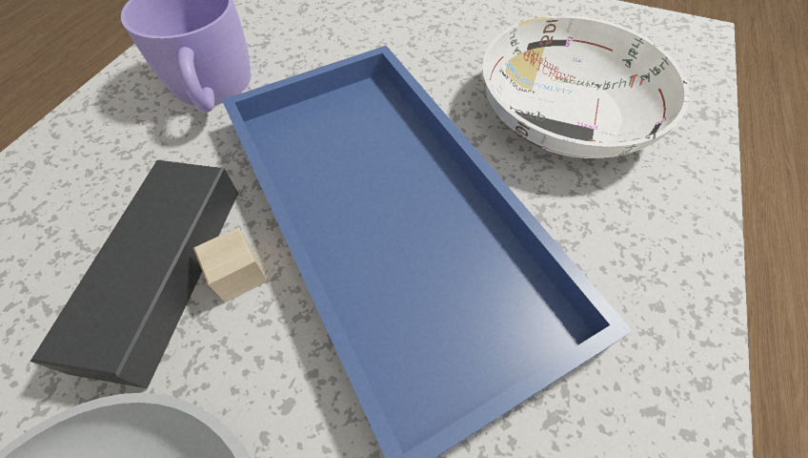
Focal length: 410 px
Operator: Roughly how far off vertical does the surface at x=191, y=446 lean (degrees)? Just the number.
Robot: 53
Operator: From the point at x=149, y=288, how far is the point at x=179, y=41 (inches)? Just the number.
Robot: 6.8
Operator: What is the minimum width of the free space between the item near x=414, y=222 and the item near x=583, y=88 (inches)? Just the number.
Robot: 1.2
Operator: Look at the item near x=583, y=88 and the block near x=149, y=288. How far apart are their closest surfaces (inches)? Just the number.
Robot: 7.3
